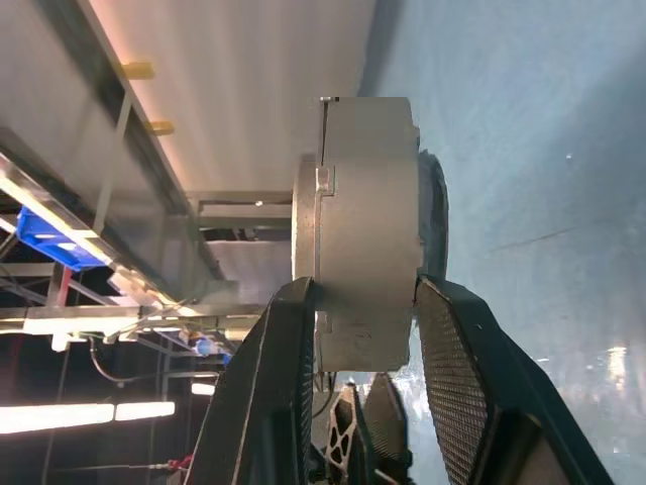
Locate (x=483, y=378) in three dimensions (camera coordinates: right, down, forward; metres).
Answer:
(0.026, 0.021, 0.063)

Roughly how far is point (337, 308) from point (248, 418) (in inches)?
1.70

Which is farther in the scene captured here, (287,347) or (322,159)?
(322,159)

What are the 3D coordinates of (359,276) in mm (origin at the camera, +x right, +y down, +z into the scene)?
(10, 8, 97)

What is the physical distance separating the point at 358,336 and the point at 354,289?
14 millimetres

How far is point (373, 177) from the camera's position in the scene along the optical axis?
100mm

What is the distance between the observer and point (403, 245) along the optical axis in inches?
3.80

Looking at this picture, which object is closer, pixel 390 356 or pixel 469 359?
pixel 469 359

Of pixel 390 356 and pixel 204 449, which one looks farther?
pixel 390 356

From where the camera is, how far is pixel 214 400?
6.5 centimetres

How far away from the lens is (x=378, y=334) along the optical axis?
0.337ft

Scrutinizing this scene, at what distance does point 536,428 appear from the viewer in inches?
2.26

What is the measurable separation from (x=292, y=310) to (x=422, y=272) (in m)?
0.041

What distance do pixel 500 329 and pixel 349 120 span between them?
6.6cm

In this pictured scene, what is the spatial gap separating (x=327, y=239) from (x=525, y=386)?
0.171ft

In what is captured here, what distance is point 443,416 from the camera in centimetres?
7.8

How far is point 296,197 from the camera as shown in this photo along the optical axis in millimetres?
110

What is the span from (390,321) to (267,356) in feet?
0.138

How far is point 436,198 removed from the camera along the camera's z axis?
4.61 inches

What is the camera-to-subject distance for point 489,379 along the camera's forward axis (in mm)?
62

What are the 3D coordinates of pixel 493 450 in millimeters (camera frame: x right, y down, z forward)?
(27, 32, 61)
